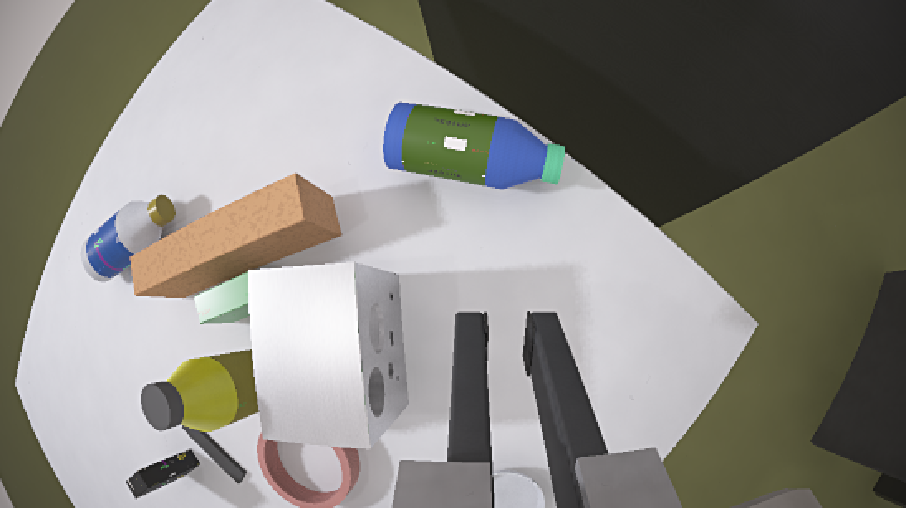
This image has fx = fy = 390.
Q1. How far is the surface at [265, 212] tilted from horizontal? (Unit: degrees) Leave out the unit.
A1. 0

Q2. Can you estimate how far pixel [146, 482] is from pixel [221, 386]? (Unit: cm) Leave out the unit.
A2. 18.0

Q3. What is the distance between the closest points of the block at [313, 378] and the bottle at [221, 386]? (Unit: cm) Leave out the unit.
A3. 3.1

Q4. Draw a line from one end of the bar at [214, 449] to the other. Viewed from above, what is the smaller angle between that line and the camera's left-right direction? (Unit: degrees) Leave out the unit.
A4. 32

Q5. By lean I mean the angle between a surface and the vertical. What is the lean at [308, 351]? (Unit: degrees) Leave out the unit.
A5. 90

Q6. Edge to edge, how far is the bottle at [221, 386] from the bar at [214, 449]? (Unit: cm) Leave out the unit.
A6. 8.4

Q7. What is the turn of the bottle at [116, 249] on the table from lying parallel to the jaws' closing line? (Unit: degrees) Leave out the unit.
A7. 23

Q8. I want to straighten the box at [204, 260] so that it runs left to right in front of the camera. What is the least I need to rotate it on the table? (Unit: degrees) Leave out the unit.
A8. 18

